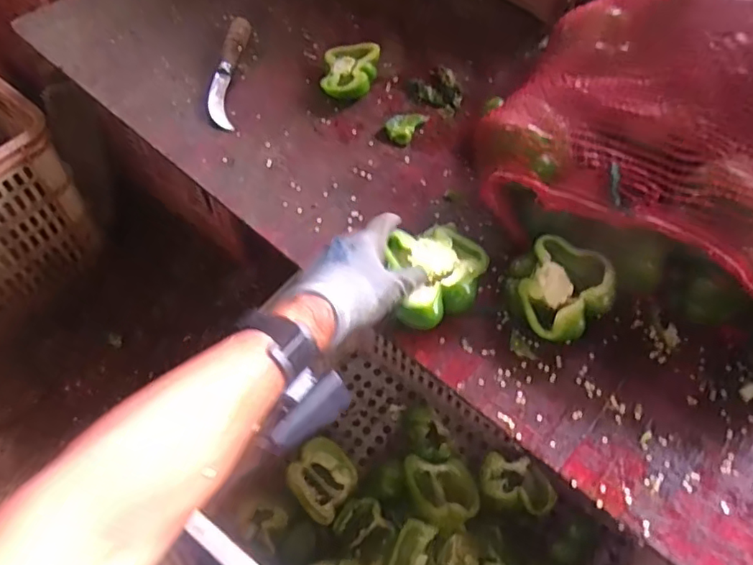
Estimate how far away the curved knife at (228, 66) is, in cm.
73.3
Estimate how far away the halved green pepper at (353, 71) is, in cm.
71.3
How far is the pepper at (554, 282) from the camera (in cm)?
53.3
